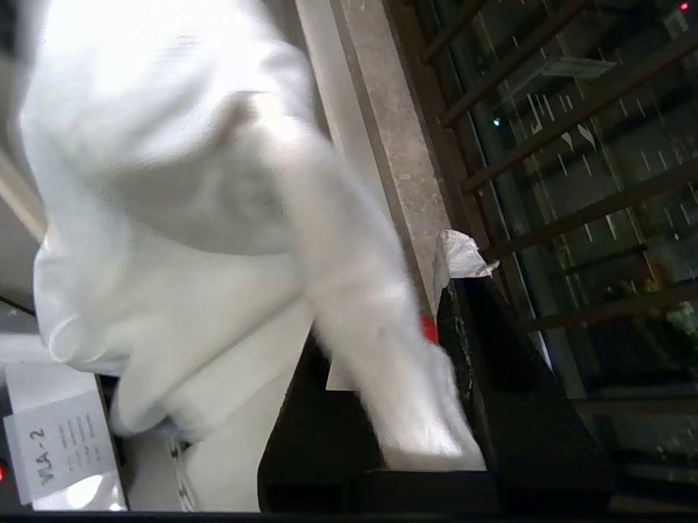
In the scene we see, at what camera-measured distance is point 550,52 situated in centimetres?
63.7

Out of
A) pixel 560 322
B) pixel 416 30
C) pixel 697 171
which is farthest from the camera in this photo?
pixel 416 30

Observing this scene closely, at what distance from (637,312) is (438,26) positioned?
23.44 inches

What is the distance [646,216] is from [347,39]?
2.083 feet

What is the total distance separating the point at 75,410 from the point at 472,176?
2.247ft

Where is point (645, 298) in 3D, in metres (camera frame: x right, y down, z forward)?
(0.370, 0.047, 0.576)

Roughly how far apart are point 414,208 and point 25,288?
0.691 m

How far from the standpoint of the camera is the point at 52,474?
1.853 feet

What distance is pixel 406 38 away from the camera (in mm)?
897

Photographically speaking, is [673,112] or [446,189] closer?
[673,112]

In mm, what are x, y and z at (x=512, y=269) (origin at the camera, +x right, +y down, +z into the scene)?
(272, 13, 778)

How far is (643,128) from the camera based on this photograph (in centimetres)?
53.9

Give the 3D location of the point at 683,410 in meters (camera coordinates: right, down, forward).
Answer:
(0.394, 0.176, 0.541)

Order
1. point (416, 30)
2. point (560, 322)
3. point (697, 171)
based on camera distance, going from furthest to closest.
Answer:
point (416, 30)
point (560, 322)
point (697, 171)

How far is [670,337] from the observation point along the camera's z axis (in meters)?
0.559

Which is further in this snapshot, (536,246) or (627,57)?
(536,246)

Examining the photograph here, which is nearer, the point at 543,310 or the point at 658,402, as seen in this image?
the point at 658,402

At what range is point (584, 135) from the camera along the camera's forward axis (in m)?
0.609

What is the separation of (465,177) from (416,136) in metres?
0.129

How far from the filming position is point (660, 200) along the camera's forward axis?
1.759 feet

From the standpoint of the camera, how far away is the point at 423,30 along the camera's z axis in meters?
0.891

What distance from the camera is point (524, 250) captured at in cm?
74.0

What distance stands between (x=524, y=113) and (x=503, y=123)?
47 mm
